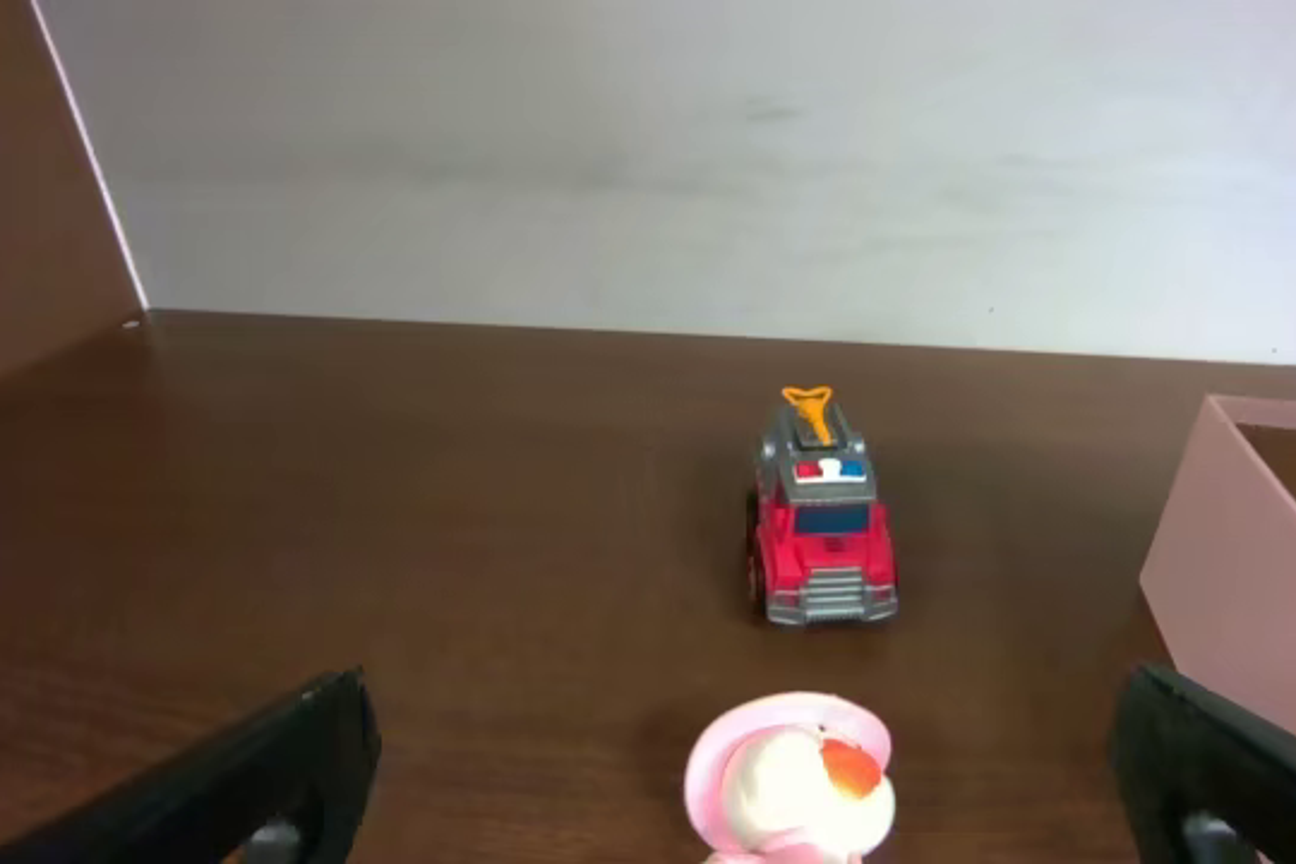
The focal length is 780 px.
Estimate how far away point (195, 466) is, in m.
0.451
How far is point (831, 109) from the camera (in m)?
0.542
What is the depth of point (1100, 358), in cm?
60.9
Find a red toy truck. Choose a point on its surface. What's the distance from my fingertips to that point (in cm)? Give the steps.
Where the fingertips would meet: at (741, 709), depth ≈ 9.5 cm
Red toy truck: at (819, 541), depth ≈ 33.5 cm
Ahead = object depth - fingertip depth = 33.5 - 9.5 = 24.0 cm
Right of the fingertips ≈ 3.1 cm
Down from the fingertips ≈ 1.2 cm
Total distance = √(ahead² + right² + down²) = √(24.0² + 3.1² + 1.2²) = 24.2 cm
